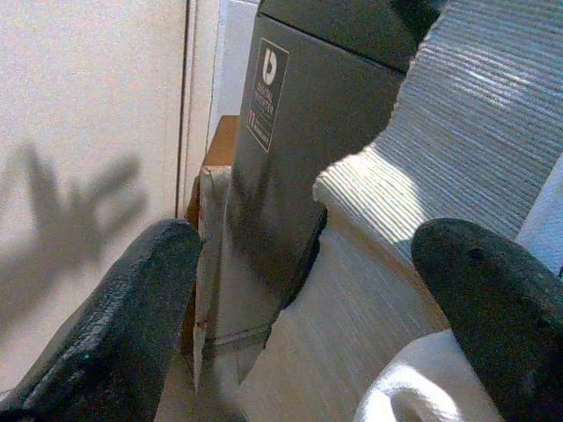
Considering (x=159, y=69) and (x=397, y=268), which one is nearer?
(x=397, y=268)

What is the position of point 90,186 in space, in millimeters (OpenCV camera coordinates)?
(-327, -33, 617)

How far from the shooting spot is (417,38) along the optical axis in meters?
0.122

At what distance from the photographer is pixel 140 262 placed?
7.3 centimetres

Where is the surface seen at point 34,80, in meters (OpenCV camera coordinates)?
(-0.342, -0.176, 0.499)

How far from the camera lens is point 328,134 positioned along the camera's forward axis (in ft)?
0.557

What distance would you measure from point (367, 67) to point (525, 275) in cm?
10.4

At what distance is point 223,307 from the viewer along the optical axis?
0.374 m

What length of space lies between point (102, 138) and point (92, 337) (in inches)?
23.75

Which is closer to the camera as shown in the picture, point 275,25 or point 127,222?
point 275,25

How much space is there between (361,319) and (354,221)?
1.71 inches

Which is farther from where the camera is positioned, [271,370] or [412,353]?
[271,370]

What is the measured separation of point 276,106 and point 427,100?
120mm

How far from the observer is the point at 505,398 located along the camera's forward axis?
69 millimetres

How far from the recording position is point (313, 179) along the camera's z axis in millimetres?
183

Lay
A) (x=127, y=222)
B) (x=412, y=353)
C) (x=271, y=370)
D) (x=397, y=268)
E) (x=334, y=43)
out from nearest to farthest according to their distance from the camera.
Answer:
1. (x=412, y=353)
2. (x=397, y=268)
3. (x=334, y=43)
4. (x=271, y=370)
5. (x=127, y=222)

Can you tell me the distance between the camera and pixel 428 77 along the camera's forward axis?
0.113 meters

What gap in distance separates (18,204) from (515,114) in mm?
680

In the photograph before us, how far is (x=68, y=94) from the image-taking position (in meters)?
0.527

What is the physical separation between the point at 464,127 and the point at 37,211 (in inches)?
26.41

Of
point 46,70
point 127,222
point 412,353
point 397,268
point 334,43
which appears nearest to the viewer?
point 412,353

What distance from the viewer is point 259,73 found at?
240mm

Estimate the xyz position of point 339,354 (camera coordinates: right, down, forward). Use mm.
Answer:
(27, 67, 160)
